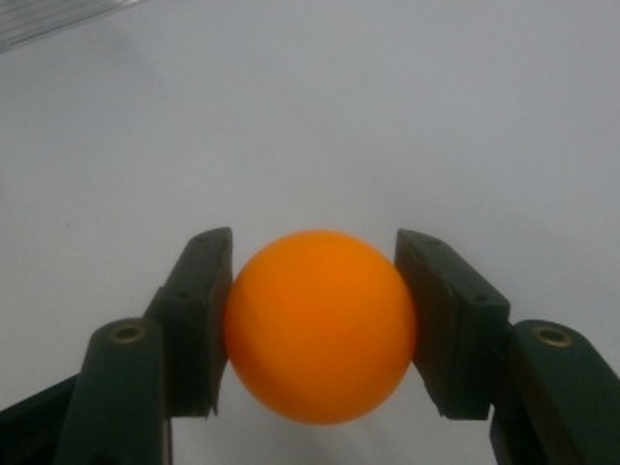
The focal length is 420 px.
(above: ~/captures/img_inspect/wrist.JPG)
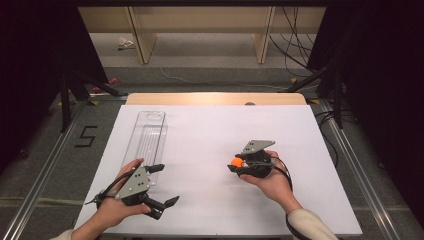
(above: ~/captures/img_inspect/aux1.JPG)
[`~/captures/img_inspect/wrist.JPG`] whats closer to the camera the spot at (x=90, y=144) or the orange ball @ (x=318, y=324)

The orange ball @ (x=318, y=324)

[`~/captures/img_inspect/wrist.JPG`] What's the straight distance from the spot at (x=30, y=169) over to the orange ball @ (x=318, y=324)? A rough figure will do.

Approximately 0.19 m

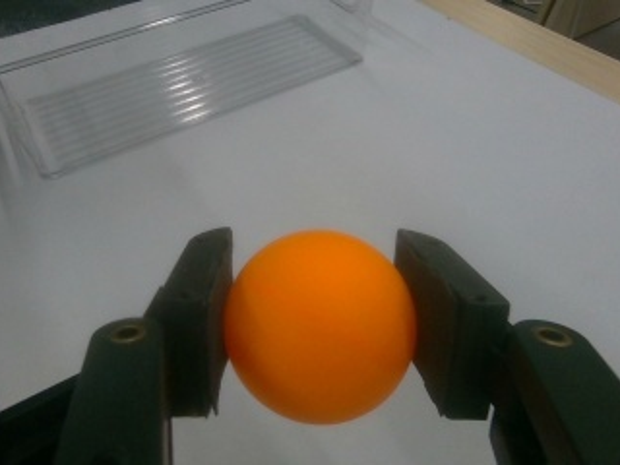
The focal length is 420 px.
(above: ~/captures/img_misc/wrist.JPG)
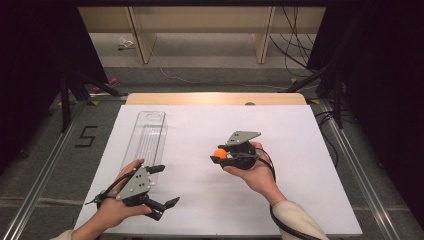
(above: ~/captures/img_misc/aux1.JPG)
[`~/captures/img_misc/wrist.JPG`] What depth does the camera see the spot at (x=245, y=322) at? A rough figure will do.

Approximately 0.08 m

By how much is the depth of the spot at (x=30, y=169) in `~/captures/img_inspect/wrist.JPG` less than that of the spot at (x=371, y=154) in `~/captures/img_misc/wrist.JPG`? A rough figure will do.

0.08 m

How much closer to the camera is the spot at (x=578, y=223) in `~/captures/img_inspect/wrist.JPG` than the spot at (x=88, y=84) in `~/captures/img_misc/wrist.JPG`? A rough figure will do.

0.03 m

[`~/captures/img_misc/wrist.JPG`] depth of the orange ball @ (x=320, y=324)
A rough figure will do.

Approximately 0.07 m

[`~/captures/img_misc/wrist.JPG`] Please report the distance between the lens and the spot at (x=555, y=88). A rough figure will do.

Approximately 0.33 m

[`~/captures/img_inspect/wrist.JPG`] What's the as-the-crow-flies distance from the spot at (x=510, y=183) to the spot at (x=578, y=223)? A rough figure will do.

Approximately 0.03 m

